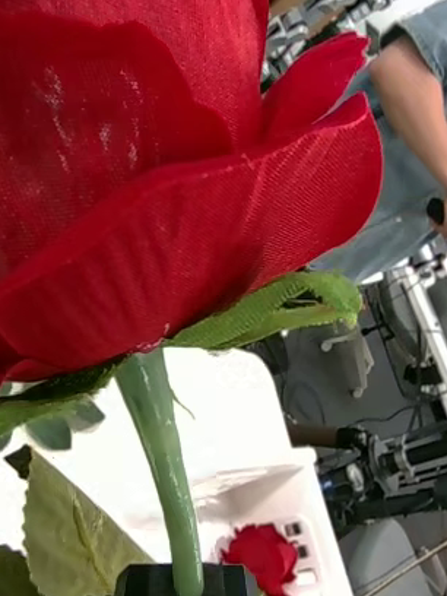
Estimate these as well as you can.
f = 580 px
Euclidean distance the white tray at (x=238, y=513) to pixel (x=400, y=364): 134 in
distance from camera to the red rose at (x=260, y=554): 24 in
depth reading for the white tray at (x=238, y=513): 27 in
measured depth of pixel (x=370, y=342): 158 in
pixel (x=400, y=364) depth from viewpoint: 153 in
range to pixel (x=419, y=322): 106 in
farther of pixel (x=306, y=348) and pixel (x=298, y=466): pixel (x=306, y=348)
